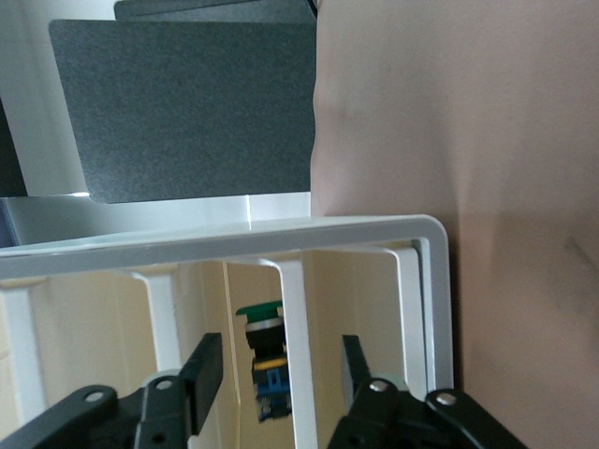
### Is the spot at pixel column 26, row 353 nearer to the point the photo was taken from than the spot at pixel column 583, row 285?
no

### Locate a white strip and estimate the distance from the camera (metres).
column 295, row 374, 0.192 meters

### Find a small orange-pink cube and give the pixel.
I'd need a view that shows the small orange-pink cube, and this one doesn't.

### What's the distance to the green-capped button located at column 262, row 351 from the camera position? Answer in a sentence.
The estimated depth of the green-capped button located at column 262, row 351 from the camera is 0.258 meters.

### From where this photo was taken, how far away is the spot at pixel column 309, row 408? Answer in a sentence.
Measured from the camera, the spot at pixel column 309, row 408 is 0.194 meters away.

